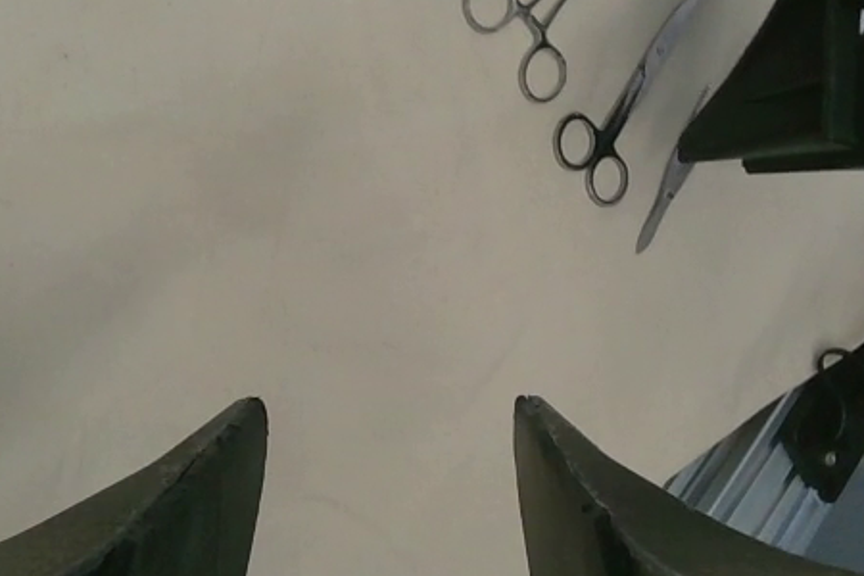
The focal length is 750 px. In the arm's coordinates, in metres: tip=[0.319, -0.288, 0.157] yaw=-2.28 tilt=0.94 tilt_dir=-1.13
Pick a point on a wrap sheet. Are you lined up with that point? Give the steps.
Wrap sheet: pixel (158, 150)
Spot straight below the gripper: (210, 343)
Error right in the picture ≈ -0.020 m
Error up in the picture ≈ 0.067 m
Picture right, in the arm's axes = (cos(yaw), sin(yaw)) = (cos(-2.28), sin(-2.28)) = (-0.651, -0.759)
Picture up, in the arm's axes = (-sin(yaw), cos(yaw)) = (0.759, -0.651)
Move = error right · picture right + error up · picture up = -0.020 · (-0.651, -0.759) + 0.067 · (0.759, -0.651) = (0.064, -0.028) m
New position = tip + move = (0.319, -0.288) + (0.064, -0.028) = (0.383, -0.316) m
Length of the move = √(0.064² + (-0.028)²) = 0.070 m
Lined up (within 0.02 m)? 0.070 ≥ 0.02, so no
